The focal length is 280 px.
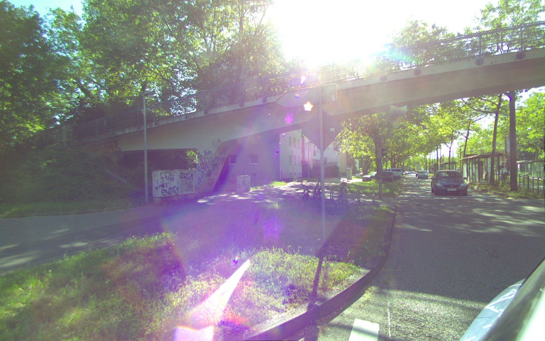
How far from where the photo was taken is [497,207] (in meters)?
11.2

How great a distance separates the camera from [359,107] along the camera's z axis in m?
13.3

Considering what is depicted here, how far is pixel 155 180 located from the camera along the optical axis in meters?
11.8

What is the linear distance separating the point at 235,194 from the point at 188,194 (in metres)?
3.33

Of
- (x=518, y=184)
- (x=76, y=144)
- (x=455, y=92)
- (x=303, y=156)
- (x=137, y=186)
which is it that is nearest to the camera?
(x=455, y=92)

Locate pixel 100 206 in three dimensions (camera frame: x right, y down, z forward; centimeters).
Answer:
(-624, 141, 1044)

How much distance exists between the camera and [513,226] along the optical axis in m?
7.40

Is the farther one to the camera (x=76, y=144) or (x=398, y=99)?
(x=76, y=144)

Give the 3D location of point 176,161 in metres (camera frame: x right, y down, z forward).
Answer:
(-8.60, -0.53, 26.16)

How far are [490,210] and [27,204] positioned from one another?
664 inches

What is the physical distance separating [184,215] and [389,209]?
807cm

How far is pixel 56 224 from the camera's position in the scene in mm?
8012

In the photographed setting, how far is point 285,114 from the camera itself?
14.6 m

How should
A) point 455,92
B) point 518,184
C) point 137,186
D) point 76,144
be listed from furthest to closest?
1. point 518,184
2. point 76,144
3. point 137,186
4. point 455,92

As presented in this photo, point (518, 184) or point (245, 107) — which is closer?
point (245, 107)

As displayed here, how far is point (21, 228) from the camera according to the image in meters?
7.42

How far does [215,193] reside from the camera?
1682 centimetres

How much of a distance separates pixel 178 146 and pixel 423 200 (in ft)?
45.7

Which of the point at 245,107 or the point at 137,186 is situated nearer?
the point at 245,107

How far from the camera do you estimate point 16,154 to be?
56.6ft

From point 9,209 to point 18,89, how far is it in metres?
10.1

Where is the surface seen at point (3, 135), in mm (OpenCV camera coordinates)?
(-14001, -1624, 14857)

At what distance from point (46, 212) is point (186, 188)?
5278 millimetres
